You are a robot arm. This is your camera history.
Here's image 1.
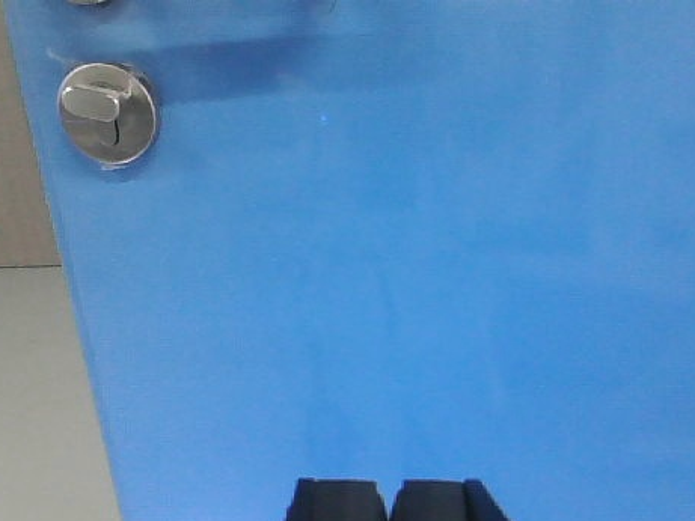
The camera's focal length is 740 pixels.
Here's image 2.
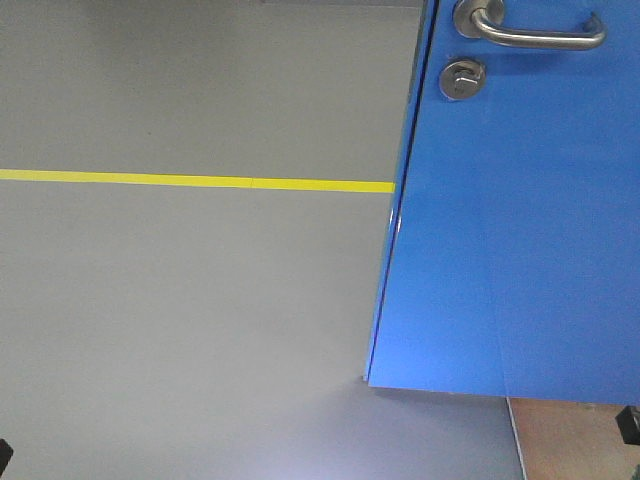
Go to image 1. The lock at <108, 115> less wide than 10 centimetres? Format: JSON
{"value": true}
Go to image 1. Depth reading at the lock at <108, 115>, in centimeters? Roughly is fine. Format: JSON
{"value_cm": 39}
